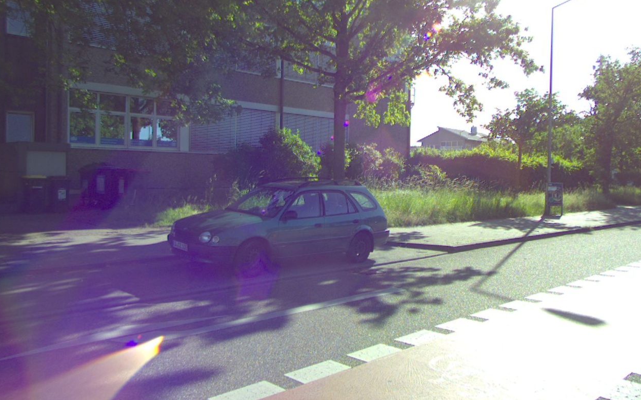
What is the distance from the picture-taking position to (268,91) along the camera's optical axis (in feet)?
80.5

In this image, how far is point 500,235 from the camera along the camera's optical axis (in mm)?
12990

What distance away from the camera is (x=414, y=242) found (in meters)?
11.6

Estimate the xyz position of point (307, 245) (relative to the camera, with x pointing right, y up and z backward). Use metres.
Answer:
(-0.22, -0.71, -8.48)

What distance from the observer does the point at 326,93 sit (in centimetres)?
2728

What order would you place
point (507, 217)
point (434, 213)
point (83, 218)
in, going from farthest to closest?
point (507, 217)
point (434, 213)
point (83, 218)

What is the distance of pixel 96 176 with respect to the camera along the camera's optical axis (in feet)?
53.6

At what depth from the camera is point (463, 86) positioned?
18.7 meters

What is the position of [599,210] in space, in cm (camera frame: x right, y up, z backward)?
(1212, -39, -2314)

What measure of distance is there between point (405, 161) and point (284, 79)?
10.8 metres

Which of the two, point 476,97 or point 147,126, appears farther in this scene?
point 147,126

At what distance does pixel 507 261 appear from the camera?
9.70m

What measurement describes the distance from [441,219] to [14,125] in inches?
596

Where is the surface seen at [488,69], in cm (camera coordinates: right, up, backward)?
(542, 407, -1669)

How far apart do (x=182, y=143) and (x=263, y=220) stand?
14.9 m

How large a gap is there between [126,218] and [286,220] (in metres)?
6.08

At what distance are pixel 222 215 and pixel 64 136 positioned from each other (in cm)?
1299

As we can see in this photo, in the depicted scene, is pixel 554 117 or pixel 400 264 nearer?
pixel 400 264

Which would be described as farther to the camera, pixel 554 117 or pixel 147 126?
pixel 147 126

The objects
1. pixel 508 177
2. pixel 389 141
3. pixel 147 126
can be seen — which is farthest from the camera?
pixel 389 141

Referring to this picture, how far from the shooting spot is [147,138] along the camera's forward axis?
20.5 metres

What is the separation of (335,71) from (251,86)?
8010 millimetres

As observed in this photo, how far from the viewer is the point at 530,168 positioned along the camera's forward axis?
2984cm
